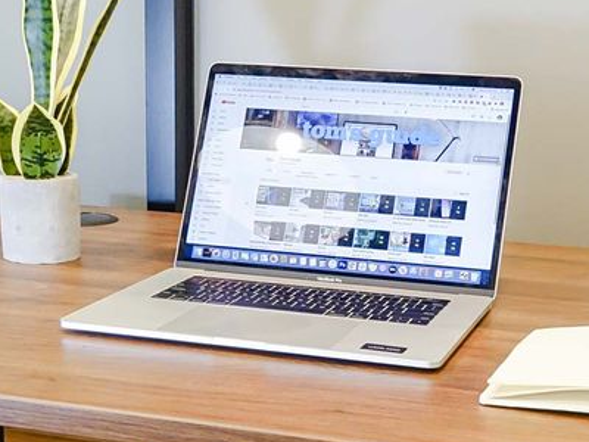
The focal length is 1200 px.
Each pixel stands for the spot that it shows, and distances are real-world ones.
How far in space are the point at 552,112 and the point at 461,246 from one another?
599 mm

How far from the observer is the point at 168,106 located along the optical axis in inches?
74.6

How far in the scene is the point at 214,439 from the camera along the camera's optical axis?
0.86 metres

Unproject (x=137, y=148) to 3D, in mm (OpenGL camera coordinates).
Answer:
(-260, 121, -2029)

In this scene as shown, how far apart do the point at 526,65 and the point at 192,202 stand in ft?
2.17

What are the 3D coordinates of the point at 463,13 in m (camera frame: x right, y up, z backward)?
(0.25, 0.31, -1.76)

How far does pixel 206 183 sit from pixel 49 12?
289 mm

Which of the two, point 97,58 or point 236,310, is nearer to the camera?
point 236,310

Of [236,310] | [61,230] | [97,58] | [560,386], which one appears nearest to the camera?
[560,386]

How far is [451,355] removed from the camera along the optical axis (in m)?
1.02

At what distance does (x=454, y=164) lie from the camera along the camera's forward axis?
4.12ft

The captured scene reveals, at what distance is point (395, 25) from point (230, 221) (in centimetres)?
62

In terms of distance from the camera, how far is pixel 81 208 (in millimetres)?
1744

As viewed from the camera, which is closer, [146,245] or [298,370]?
[298,370]

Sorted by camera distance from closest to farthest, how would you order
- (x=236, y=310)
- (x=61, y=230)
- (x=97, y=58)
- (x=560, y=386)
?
(x=560, y=386), (x=236, y=310), (x=61, y=230), (x=97, y=58)

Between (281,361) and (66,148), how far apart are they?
1.62ft

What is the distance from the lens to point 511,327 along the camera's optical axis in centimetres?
113

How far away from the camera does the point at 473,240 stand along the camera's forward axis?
4.03 ft

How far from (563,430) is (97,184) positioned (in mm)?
1324

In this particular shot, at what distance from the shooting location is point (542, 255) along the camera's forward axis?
146 centimetres

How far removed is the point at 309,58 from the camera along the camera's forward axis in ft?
6.16

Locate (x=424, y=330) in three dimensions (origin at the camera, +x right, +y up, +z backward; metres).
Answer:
(0.12, -0.10, -1.07)
